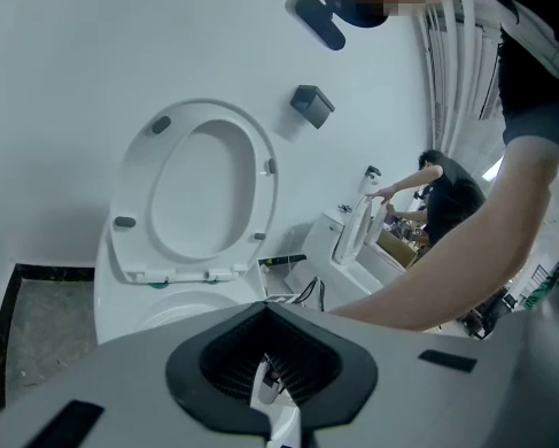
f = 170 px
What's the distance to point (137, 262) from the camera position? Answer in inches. 11.3 in
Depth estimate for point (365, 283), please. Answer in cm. 108.2 cm
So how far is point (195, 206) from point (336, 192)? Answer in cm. 116.3 cm
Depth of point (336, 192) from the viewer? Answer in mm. 1315 mm
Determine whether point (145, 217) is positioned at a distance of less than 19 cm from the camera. no
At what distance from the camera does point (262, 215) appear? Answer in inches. 17.8 in
